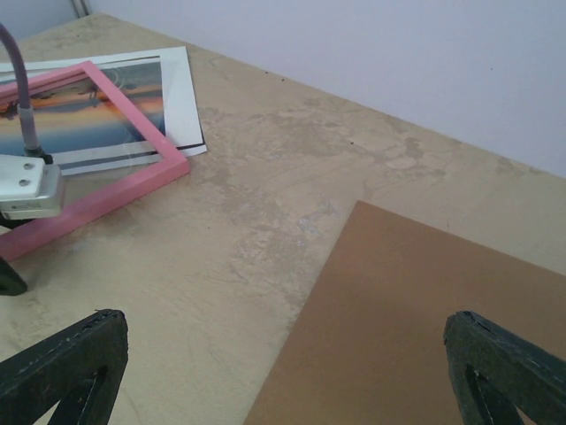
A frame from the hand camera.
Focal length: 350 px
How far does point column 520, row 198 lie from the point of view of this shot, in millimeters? 430 millimeters.
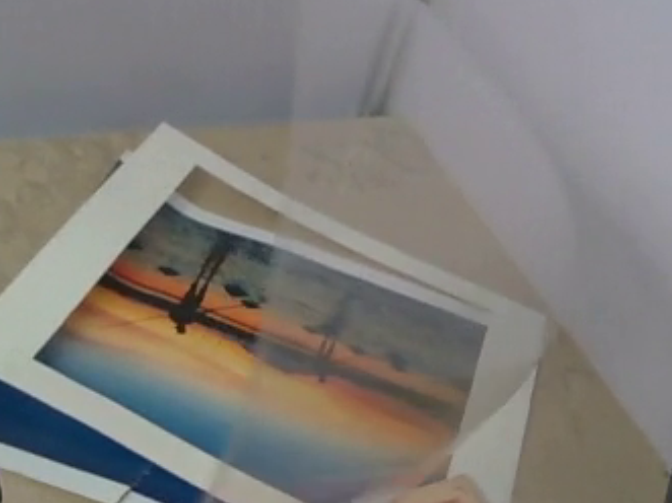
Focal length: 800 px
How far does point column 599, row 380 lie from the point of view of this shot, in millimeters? 702 millimeters.
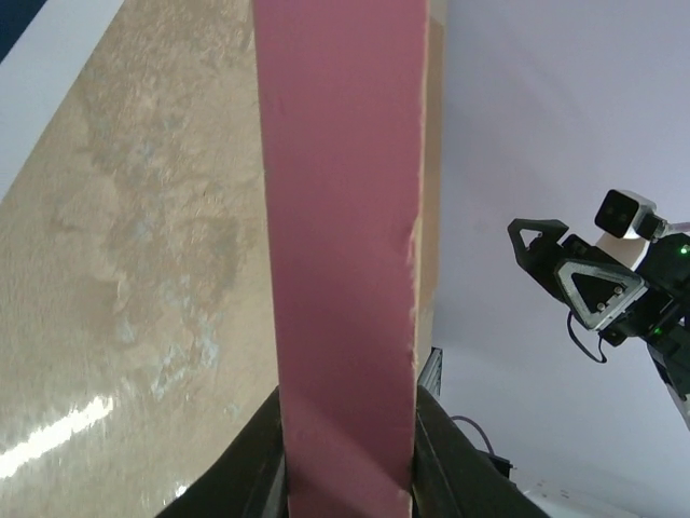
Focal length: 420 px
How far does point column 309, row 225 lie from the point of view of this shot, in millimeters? 61 millimeters.
